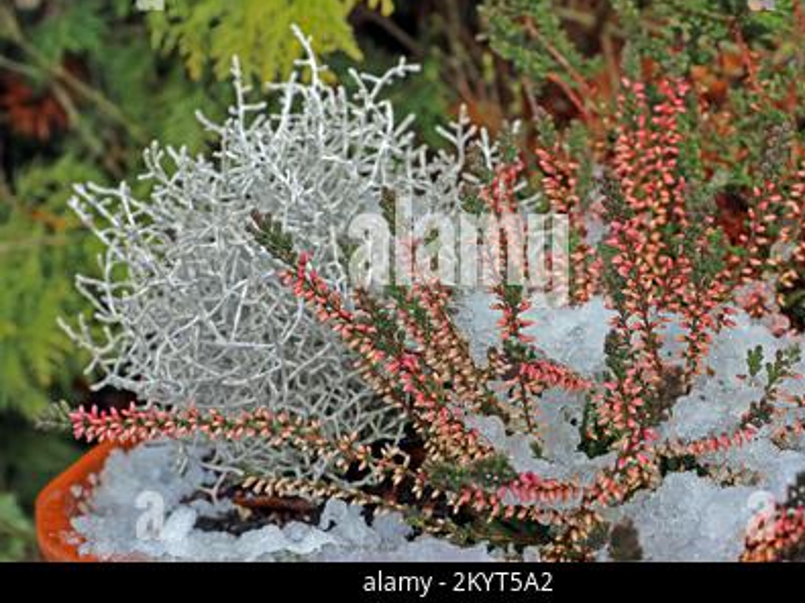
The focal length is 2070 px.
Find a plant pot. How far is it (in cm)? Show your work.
Position in the image: (66, 508)
Edge pixels: (47, 561), (96, 445)
Span in pixels = √((96 − 47)² + (561 − 445)²) = 126 px
Real span ≈ 5.5 cm
Depth = focal length × real span / span in pixels = 2070 × 5.5 / 126 = 90.4 cm
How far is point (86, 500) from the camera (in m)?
0.926
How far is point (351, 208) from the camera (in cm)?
91.2
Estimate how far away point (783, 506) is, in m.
0.729
